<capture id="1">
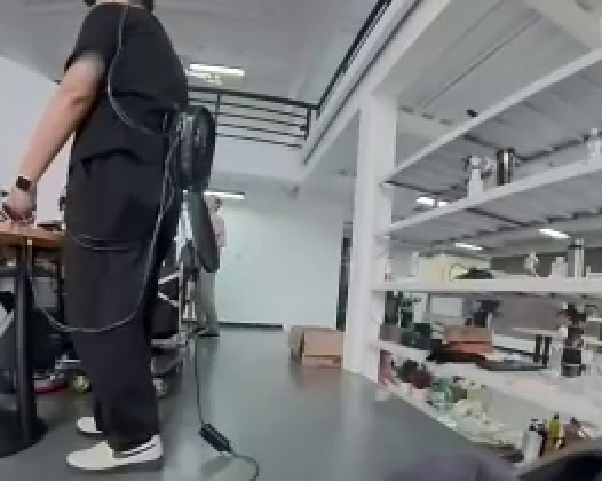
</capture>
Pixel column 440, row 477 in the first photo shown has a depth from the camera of 0.13 m.
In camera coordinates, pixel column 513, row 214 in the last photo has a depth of 1.76 m.
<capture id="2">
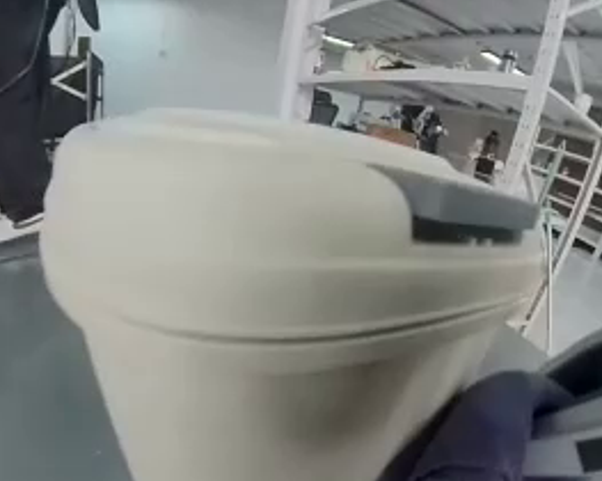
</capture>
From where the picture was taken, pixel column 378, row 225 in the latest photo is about 0.08 m away.
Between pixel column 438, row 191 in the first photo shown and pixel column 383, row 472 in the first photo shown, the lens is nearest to pixel column 383, row 472 in the first photo shown.
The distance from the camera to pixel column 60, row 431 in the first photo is 1.08 m.
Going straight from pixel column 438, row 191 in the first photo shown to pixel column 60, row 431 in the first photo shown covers 2.93 m.
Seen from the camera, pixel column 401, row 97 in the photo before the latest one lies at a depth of 3.32 m.
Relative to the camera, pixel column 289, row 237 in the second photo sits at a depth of 0.08 m.
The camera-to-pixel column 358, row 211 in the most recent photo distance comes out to 0.08 m.
